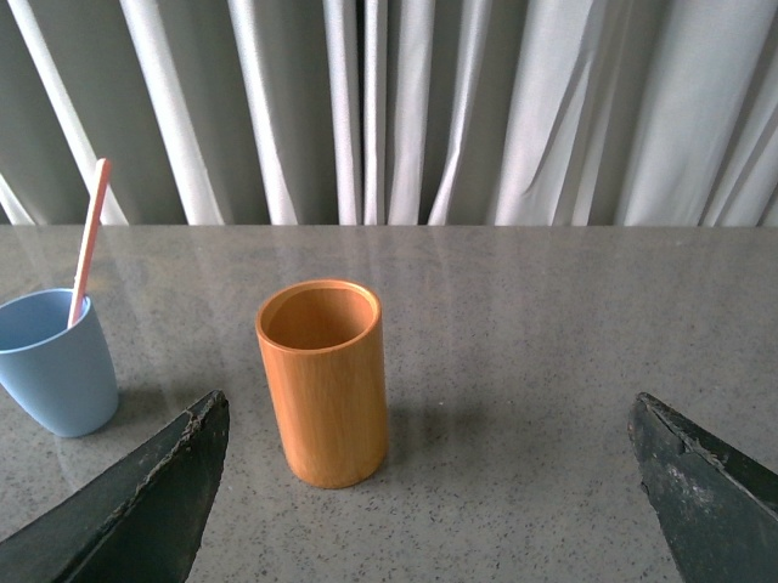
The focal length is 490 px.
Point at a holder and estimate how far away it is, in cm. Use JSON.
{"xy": [323, 379], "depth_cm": 28.9}
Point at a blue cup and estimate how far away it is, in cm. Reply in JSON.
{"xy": [60, 361], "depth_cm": 34.3}
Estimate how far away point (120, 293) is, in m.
0.571
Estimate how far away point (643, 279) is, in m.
0.572
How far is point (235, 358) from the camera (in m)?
0.470
